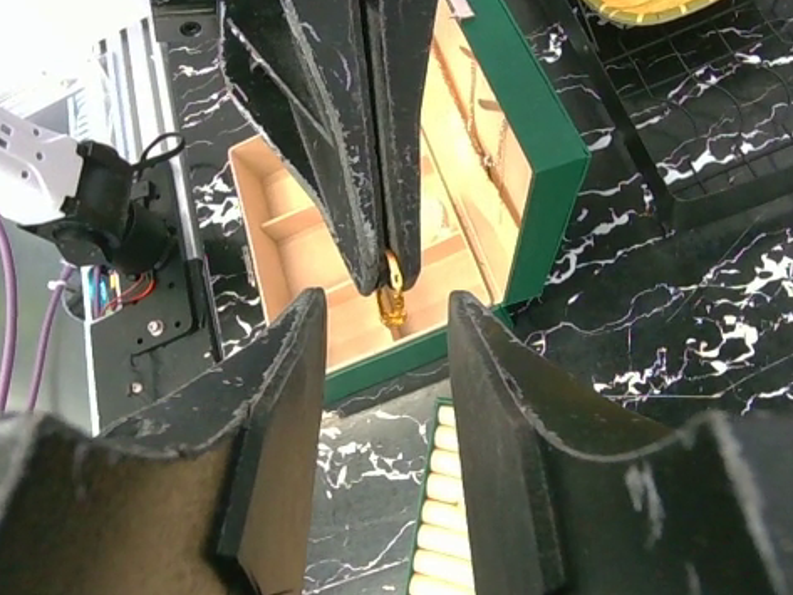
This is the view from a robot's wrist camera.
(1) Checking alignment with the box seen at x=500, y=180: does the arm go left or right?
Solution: right
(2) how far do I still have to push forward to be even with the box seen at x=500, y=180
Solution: about 8.3in
